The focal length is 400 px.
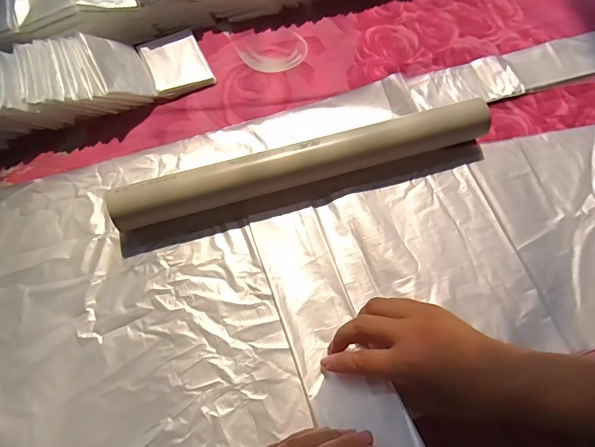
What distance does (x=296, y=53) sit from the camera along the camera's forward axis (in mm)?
458

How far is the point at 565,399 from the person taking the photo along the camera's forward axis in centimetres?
26.1

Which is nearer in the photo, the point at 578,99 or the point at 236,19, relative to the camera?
the point at 578,99

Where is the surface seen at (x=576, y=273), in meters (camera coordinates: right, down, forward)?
(0.244, 0.043, 0.351)

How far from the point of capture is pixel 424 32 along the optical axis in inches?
18.31

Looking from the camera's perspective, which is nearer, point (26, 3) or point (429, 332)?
point (429, 332)

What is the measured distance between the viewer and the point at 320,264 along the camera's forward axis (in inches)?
14.05

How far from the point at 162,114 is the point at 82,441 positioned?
0.305m

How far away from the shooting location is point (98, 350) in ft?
1.084

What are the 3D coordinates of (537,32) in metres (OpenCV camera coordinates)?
(0.278, -0.220, 0.463)

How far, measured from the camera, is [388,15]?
0.478 m

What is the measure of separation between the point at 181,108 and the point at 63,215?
15.7cm

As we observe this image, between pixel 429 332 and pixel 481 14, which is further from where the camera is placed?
pixel 481 14

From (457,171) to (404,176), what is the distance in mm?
51

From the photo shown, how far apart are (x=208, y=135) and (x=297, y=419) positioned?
0.277 meters

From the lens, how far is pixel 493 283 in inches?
13.77

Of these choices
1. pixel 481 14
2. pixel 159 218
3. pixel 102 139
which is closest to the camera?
pixel 159 218

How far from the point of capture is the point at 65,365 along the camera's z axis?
12.76 inches

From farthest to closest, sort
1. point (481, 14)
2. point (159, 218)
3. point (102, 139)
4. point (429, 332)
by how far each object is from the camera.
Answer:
point (481, 14), point (102, 139), point (159, 218), point (429, 332)

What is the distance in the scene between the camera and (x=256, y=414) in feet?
1.020

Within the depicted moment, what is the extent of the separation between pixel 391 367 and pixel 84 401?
23.6 centimetres

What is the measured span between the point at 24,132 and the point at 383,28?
405 millimetres

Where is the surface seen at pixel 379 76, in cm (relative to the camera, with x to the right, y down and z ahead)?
(9.0, -16.1, 44.0)
